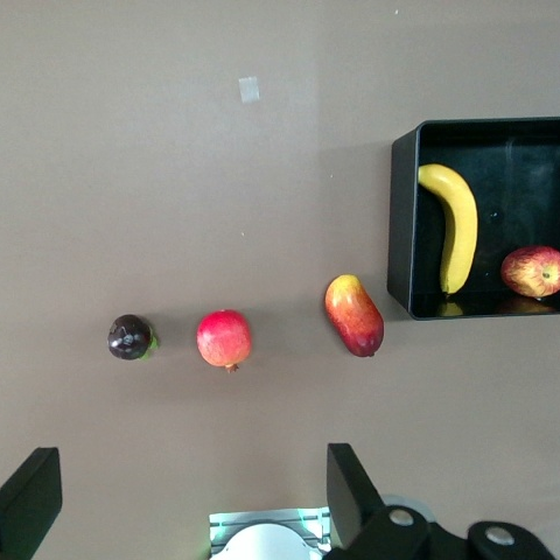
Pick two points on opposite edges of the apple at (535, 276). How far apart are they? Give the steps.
True span ≈ 7.0 cm
Endpoints: (535, 245), (535, 296)
Span in the image = 296 − 245 = 51 px
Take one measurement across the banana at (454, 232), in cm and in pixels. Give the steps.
True span ≈ 16.4 cm
Endpoints: (441, 165), (465, 280)
Span in the image = √((465 − 441)² + (280 − 165)²) = 117 px
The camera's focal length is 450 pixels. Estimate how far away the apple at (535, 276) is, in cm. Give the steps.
Depth = focal length × true span / span in the image = 450 × 7.0 / 51 = 61.8 cm
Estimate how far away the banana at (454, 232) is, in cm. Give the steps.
Depth = focal length × true span / span in the image = 450 × 16.4 / 117 = 63.1 cm
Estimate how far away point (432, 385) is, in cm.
69.1
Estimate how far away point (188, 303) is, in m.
0.65
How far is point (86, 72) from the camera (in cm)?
58.6
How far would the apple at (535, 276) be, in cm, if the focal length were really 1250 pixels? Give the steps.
Depth = focal length × true span / span in the image = 1250 × 7.0 / 51 = 171.6 cm
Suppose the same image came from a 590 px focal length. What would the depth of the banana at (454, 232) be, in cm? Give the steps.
Depth = focal length × true span / span in the image = 590 × 16.4 / 117 = 82.7 cm
